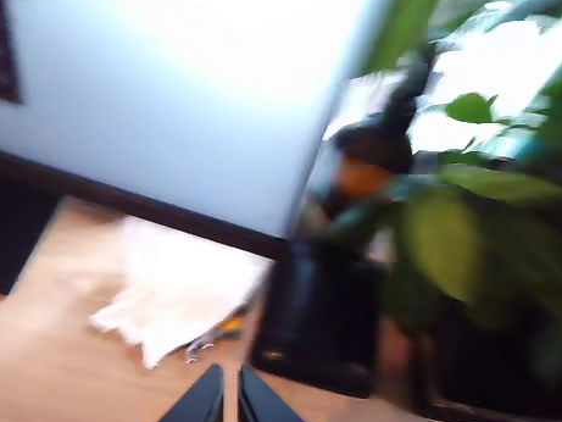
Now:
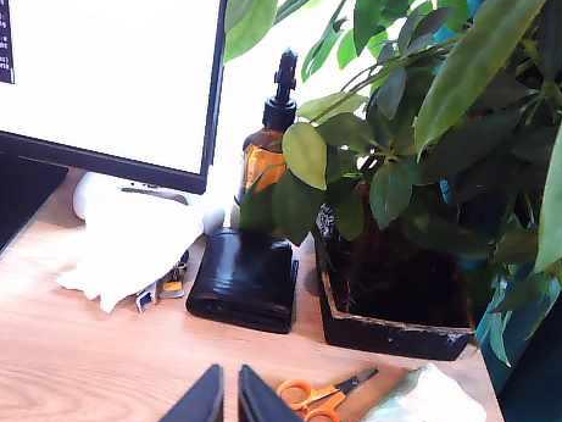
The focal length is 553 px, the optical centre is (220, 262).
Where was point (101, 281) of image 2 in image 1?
[145, 324]
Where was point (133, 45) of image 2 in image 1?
[202, 83]
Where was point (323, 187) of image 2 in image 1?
[463, 298]
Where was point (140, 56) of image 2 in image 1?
[212, 98]
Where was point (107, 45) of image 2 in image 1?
[162, 78]
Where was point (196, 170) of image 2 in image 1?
[279, 233]
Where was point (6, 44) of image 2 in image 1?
[4, 51]
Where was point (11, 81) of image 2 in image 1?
[18, 101]
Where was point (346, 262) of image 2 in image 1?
[451, 309]
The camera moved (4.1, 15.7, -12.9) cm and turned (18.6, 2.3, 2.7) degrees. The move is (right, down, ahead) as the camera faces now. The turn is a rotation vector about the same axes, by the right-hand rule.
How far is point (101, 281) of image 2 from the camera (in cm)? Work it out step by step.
In image 1: (145, 324)
Lens distortion: small
Without the rotation = (145, 324) rotated by (-18.6, -2.3, -2.7) degrees = (121, 526)
Disparity in y = 526 - 281 = 245 px
Pixels from centre = 526 - 262 = 264 px
Depth = (focal length · move down - pixels from centre · move ahead) / disparity = (553 · 15.7 - 264 · (-12.9)) / 245 = (8682.1 - (-3405.6)) / 245 = 12087.7 / 245 = 49.3 cm
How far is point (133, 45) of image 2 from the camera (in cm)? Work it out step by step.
In image 1: (202, 83)
Lens distortion: small
Without the rotation = (202, 83) rotated by (-18.6, -2.3, -2.7) degrees = (177, 270)
Disparity in y = 270 - 45 = 225 px
Pixels from centre = 270 - 262 = 8 px
Depth = (focal length · move down - pixels from centre · move ahead) / disparity = (553 · 15.7 - 8 · (-12.9)) / 225 = (8682.1 - (-103.2)) / 225 = 8785.3 / 225 = 39.0 cm
